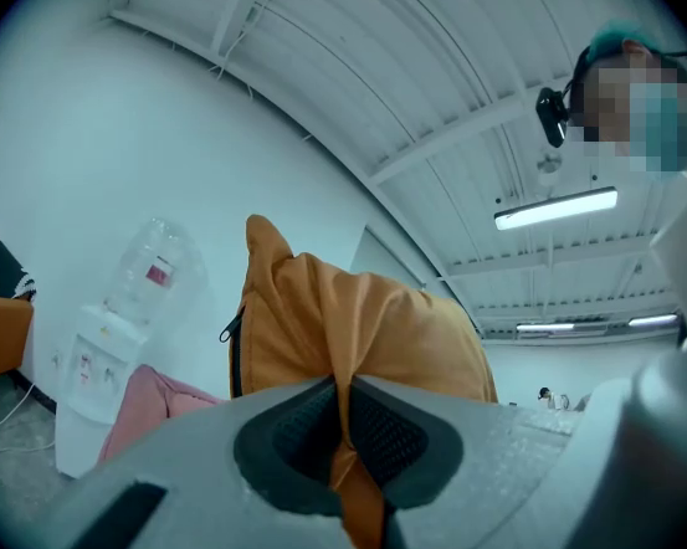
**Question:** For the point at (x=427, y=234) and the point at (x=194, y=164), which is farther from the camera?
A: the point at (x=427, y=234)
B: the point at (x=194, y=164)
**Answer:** A: the point at (x=427, y=234)

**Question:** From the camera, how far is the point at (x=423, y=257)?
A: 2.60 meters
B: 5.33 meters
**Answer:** A: 2.60 meters

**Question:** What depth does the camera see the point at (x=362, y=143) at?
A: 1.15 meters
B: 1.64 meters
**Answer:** B: 1.64 meters

